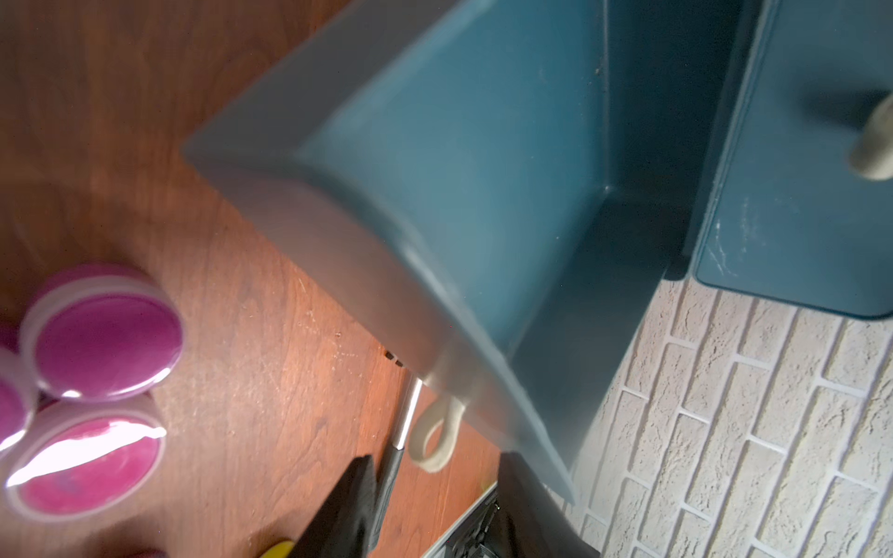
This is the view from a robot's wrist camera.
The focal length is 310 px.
* **the pink can @ x=100, y=332 horizontal side vs hand:** left
* **the pink can @ x=100, y=332 depth from viewpoint:** 9 centimeters
* **in-hand camera vertical offset from the tool axis to the pink can @ x=100, y=332:** up by 4 centimeters
